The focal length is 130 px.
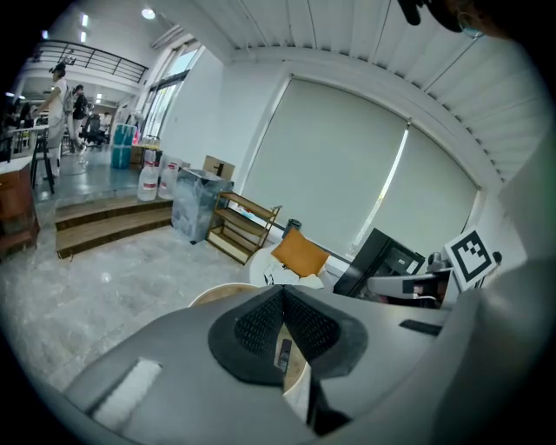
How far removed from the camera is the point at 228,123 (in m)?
1.55

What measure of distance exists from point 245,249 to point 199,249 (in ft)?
1.89

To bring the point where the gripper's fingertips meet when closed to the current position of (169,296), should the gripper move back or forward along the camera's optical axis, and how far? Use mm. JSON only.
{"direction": "forward", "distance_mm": 660}

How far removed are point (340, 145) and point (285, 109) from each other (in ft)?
2.98

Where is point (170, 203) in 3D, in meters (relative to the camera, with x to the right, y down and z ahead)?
(-1.688, -0.262, 1.683)

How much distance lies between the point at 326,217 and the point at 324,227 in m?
0.13

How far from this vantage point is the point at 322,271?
4.489ft

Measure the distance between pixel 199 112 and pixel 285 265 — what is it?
275.0cm

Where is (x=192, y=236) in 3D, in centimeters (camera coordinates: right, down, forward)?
(-103.7, 19.3, 138.6)

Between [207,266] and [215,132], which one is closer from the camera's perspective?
[207,266]

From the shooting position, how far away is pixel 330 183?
1.54 m

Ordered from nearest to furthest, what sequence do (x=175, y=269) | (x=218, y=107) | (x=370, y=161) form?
(x=175, y=269) < (x=370, y=161) < (x=218, y=107)

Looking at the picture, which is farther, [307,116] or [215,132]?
[215,132]

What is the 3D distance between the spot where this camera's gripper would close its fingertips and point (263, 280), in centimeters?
112.9

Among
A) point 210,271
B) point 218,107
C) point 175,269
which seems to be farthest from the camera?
point 218,107

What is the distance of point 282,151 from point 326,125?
2.167ft

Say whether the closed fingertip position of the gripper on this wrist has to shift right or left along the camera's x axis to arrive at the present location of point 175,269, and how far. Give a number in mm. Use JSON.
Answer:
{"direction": "left", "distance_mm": 992}

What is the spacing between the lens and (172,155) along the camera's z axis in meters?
1.97

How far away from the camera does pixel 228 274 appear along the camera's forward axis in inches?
50.26

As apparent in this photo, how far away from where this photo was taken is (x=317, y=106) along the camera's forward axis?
4.489 ft

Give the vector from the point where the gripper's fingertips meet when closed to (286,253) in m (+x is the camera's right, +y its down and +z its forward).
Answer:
(0.062, 0.297, 1.267)

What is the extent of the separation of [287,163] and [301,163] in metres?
0.18

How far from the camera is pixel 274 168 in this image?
5.573ft

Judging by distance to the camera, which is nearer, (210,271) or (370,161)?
(210,271)

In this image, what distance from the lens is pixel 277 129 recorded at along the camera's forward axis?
62.20 inches

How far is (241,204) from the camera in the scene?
1.39 metres

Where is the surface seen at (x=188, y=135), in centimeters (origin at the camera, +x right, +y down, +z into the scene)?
(-161.1, -150.7, 178.6)
